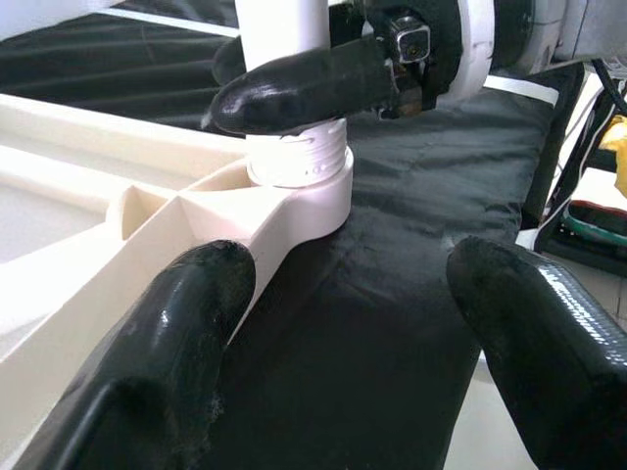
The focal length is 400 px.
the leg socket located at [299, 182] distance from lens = 0.193 m
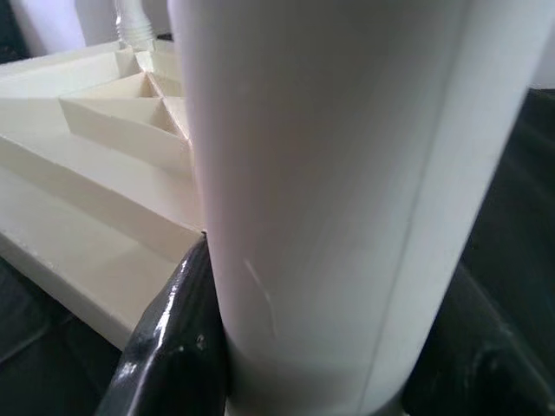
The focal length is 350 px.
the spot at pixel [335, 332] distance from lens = 0.053 m
